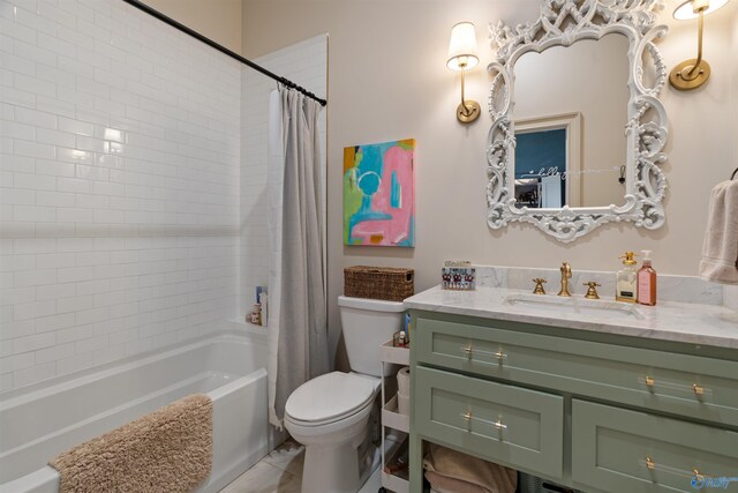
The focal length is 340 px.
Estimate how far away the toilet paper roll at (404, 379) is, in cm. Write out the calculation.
Edges: (404, 366), (404, 396)
True size: about 12.9 cm
Size in the image = 396 - 366 = 30 px
Distance = focal length * true size / size in the image = 340 * 12.9 / 30 = 146.2 cm
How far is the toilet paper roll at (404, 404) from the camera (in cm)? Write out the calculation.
Edges: (399, 392), (408, 415)
True size: about 10.7 cm
Size in the image = sqrt((408 - 399)^2 + (415 - 392)^2) = 25 px
Distance = focal length * true size / size in the image = 340 * 10.7 / 25 = 145.5 cm
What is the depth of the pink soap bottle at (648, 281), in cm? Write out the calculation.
Edges: (647, 250), (646, 305)
True size: about 21.3 cm
Size in the image = sqrt((647 - 646)^2 + (305 - 250)^2) = 55 px
Distance = focal length * true size / size in the image = 340 * 21.3 / 55 = 131.7 cm
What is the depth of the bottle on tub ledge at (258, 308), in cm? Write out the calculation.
Edges: (257, 285), (257, 325)
True size: about 28.2 cm
Size in the image = 325 - 285 = 40 px
Distance = focal length * true size / size in the image = 340 * 28.2 / 40 = 239.7 cm
